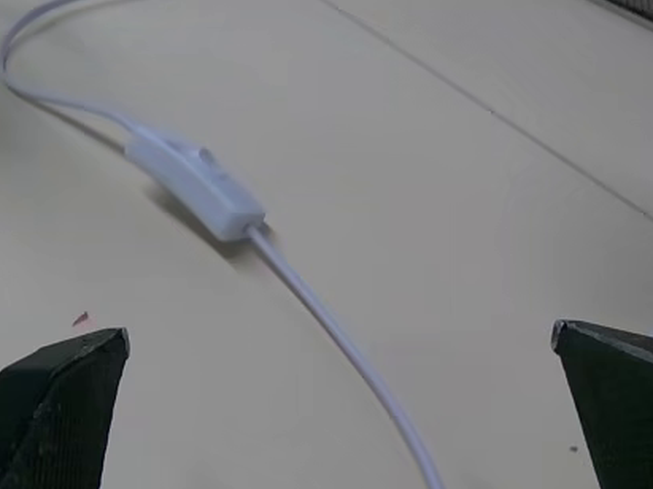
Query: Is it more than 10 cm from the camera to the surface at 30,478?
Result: nope
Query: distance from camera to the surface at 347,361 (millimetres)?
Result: I'd say 206 mm.
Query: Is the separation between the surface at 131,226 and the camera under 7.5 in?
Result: nope
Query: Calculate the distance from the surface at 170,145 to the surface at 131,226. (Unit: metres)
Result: The distance is about 0.036 m.
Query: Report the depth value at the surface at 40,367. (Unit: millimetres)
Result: Its depth is about 74 mm.
